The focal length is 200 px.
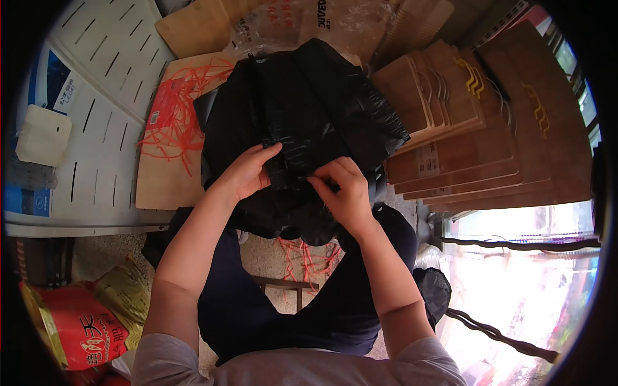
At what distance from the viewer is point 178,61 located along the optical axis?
1.569ft

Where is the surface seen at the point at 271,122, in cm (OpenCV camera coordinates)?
(-6.3, -13.1, 35.2)

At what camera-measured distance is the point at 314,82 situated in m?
0.387

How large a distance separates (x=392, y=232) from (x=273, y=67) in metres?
0.454

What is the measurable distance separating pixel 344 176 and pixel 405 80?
0.400 metres

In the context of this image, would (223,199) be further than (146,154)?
No

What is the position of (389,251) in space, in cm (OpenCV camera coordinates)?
(14.1, 10.0, 29.9)

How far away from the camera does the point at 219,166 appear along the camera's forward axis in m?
0.354

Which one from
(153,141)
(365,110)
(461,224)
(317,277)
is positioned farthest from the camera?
(461,224)

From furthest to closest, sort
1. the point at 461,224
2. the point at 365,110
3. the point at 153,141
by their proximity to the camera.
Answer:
the point at 461,224
the point at 153,141
the point at 365,110

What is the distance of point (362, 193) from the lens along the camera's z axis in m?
0.278

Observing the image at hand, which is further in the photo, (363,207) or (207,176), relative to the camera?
(207,176)

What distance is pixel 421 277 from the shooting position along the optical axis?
18.42 inches

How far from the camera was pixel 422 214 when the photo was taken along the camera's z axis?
2.922ft

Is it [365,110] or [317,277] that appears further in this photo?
[317,277]

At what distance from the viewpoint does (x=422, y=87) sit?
409 millimetres

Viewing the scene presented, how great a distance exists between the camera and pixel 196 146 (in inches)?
17.59

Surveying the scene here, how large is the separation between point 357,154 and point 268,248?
1.906 feet

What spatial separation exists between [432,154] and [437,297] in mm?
466

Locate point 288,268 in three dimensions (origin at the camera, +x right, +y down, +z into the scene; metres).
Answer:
(-0.071, 0.324, 0.800)

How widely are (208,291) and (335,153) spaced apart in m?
0.422

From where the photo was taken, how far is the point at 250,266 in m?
0.790

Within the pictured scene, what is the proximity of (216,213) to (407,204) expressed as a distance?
892 mm
